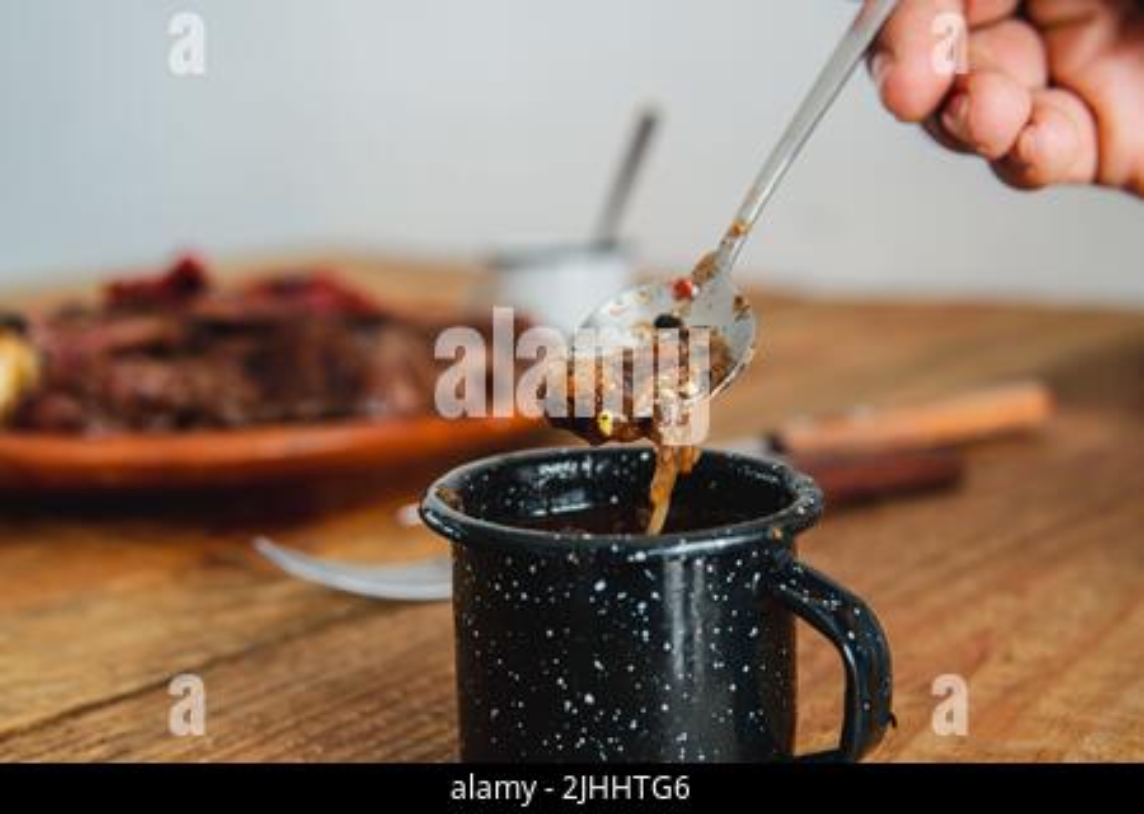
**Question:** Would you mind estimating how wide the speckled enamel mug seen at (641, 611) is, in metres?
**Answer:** ~0.088 m.

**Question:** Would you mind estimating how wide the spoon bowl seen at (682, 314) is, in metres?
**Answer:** ~0.038 m.

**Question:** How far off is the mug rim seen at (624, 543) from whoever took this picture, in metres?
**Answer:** ~0.488 m.

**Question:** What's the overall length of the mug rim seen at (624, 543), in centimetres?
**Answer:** ~7.9 cm.

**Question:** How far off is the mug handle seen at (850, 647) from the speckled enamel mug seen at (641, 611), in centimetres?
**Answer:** ~4.2 cm.

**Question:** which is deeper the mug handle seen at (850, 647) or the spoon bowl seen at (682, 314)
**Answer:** The spoon bowl.

